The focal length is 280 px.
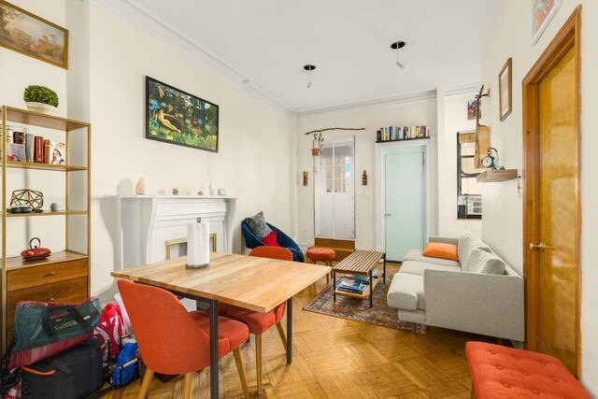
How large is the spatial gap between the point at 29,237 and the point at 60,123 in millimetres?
970

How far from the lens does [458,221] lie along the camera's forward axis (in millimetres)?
4961

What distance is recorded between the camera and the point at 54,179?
2510 mm

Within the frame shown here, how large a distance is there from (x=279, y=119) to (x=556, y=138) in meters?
4.83

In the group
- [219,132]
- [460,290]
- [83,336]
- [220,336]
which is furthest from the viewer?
[219,132]

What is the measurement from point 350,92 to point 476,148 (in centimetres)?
261

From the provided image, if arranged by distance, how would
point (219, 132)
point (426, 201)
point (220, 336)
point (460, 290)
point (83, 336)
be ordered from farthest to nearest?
point (426, 201) > point (219, 132) > point (460, 290) > point (83, 336) > point (220, 336)

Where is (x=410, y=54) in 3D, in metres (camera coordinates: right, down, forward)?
(1.52, -1.97, 3.88)

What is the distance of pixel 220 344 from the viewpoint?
4.87 feet

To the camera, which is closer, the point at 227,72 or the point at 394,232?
the point at 227,72

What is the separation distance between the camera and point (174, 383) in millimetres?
1963

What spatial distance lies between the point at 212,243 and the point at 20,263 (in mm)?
2020

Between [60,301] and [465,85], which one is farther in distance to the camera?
[465,85]

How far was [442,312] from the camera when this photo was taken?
239 centimetres

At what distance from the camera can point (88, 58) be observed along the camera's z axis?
2.62 meters

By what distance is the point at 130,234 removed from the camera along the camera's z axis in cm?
288

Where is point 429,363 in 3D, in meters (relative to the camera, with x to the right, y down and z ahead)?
(1.01, 1.27, 2.21)

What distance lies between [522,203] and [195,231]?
2376 mm

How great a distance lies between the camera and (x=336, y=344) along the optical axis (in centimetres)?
249

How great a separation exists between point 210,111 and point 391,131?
3343 millimetres

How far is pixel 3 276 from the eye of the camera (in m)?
1.85

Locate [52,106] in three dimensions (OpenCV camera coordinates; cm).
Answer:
(-193, -73, 223)
